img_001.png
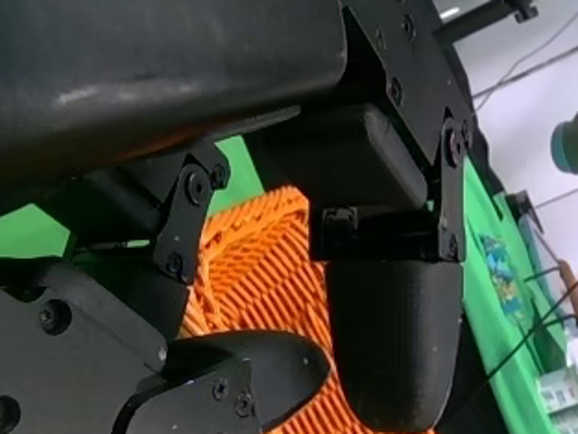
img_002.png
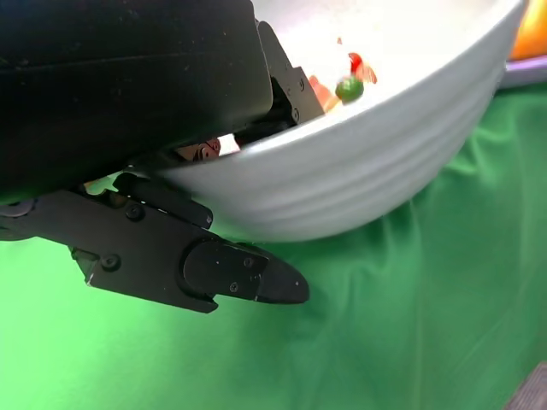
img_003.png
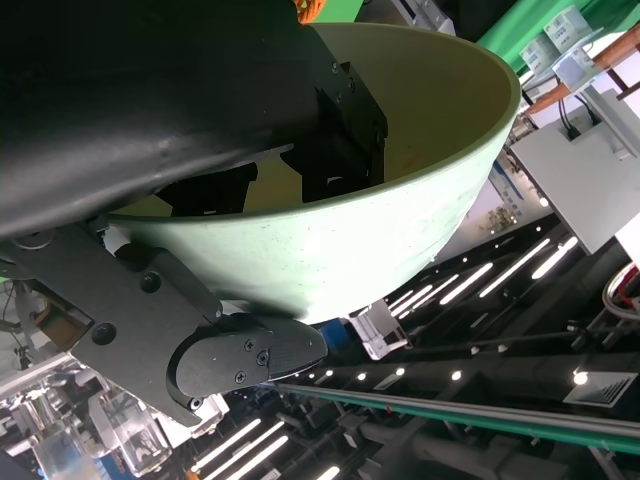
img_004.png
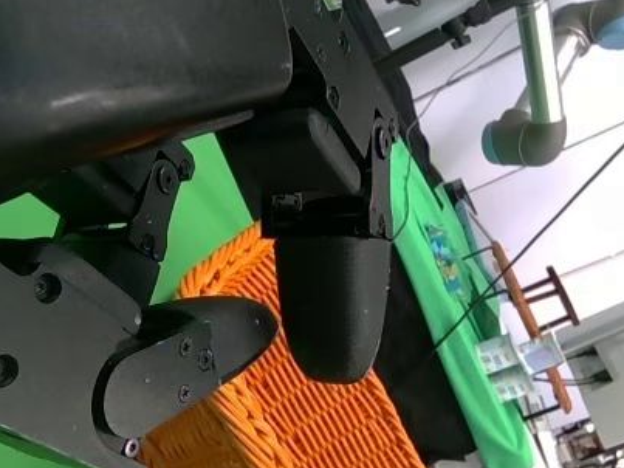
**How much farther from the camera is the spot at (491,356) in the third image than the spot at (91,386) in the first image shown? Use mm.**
4453

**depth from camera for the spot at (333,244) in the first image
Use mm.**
150

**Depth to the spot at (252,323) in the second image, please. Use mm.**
165

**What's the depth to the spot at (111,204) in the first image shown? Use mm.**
149

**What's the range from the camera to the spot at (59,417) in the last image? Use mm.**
88

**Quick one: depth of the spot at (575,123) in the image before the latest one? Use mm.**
1131

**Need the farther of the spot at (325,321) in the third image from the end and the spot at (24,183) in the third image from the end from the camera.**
spot at (325,321) in the third image from the end

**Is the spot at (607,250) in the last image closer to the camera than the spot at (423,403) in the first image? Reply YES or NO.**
NO.

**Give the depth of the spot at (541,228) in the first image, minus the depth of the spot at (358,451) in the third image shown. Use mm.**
-3304

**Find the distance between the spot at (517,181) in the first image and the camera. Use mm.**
1938

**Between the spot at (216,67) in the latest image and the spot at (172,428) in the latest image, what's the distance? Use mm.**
246

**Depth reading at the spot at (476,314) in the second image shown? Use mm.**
145

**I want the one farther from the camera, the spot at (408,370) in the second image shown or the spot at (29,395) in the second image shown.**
spot at (29,395) in the second image shown

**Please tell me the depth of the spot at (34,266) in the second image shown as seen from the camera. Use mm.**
240

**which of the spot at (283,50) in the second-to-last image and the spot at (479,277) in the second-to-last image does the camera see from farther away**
spot at (479,277) in the second-to-last image

